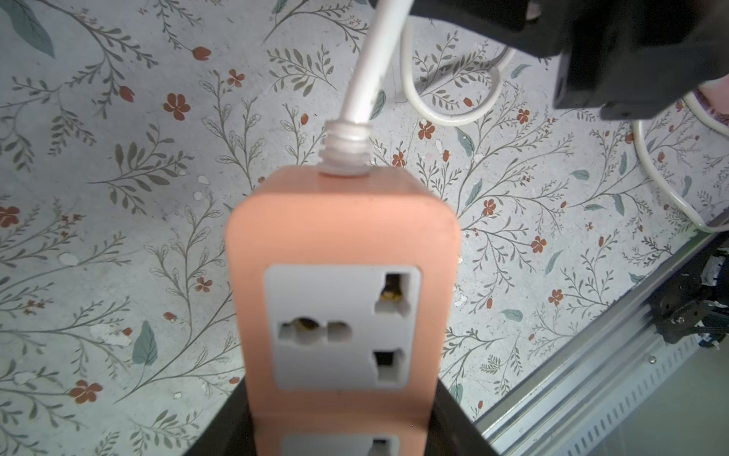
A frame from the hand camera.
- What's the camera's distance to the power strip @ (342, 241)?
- 5.3 cm.
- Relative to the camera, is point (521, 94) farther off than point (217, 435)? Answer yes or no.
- Yes.
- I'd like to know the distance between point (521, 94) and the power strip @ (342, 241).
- 25.9 cm.
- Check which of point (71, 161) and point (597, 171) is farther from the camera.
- Point (597, 171).
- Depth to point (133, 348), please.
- 19.1 cm.
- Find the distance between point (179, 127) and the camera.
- 17.8 cm.
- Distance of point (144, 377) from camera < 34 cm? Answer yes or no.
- Yes.
